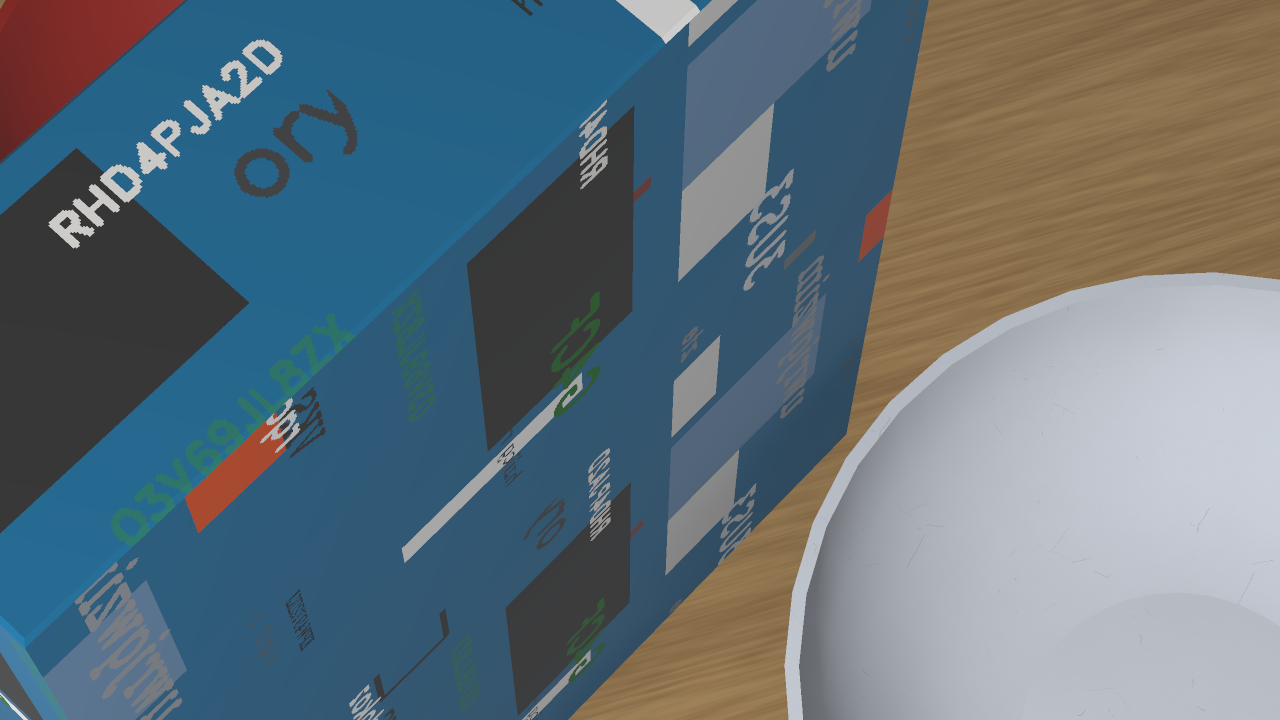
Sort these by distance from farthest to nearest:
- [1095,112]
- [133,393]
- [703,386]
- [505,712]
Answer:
[1095,112] → [505,712] → [703,386] → [133,393]

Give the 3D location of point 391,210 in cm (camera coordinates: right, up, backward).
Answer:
(-3.5, 2.1, -41.4)

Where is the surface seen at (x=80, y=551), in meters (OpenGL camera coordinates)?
(-0.074, -0.025, -0.395)

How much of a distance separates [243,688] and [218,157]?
9.8cm

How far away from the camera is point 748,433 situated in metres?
0.624

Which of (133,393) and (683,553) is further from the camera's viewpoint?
(683,553)

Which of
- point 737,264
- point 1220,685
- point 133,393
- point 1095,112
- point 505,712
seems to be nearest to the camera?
point 133,393

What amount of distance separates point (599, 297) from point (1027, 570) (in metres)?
0.229

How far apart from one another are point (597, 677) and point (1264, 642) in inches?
5.99

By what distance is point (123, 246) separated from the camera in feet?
1.352

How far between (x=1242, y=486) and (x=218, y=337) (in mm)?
341

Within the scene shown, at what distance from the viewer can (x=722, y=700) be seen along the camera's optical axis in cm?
67.6

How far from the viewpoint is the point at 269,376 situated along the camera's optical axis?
0.405m

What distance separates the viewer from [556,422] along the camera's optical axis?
1.672ft

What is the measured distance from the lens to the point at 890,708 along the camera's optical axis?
2.158 feet

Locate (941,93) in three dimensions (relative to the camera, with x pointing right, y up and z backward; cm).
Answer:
(7.5, 6.6, -73.7)

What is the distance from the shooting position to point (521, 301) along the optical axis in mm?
452

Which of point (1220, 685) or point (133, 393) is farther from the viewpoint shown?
point (1220, 685)

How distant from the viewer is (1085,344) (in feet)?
2.182

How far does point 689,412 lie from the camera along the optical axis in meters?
0.575

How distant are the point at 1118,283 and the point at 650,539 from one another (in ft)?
0.396

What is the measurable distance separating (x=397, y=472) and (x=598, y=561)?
0.464 ft
